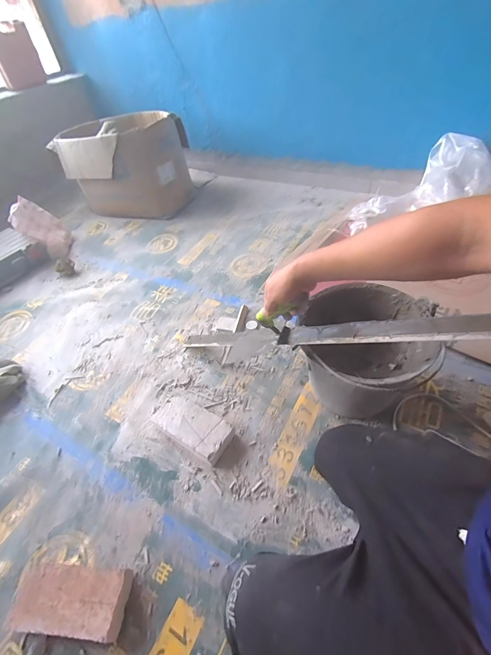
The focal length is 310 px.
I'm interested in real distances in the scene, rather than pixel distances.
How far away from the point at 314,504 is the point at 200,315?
0.706m

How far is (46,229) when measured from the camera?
4.825 feet

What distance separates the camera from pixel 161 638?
576 mm

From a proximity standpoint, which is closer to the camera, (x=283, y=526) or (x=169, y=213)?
(x=283, y=526)

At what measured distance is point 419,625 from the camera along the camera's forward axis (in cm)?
35.4

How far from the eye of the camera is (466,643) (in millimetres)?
338

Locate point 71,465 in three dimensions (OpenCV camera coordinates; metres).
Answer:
(-0.464, 0.369, 0.831)

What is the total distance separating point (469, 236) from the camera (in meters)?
0.315

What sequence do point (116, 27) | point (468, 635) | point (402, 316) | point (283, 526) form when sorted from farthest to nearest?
point (116, 27)
point (402, 316)
point (283, 526)
point (468, 635)

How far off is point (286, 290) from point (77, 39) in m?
2.178

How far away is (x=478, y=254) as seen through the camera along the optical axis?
32.2 centimetres

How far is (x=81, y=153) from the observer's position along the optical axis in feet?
4.776

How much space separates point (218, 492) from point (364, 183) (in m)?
1.580

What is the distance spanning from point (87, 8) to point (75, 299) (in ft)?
4.991

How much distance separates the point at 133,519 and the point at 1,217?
1.879m

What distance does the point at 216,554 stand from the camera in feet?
2.174

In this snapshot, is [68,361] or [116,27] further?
[116,27]

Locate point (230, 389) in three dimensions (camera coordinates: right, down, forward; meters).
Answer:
(-0.044, 0.187, 0.931)

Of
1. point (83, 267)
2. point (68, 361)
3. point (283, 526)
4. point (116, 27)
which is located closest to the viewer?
point (283, 526)

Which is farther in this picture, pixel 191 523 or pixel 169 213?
pixel 169 213

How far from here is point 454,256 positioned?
0.338 meters

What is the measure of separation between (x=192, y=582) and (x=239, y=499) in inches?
7.03

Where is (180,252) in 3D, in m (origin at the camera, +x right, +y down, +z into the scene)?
(-0.304, -0.351, 1.455)
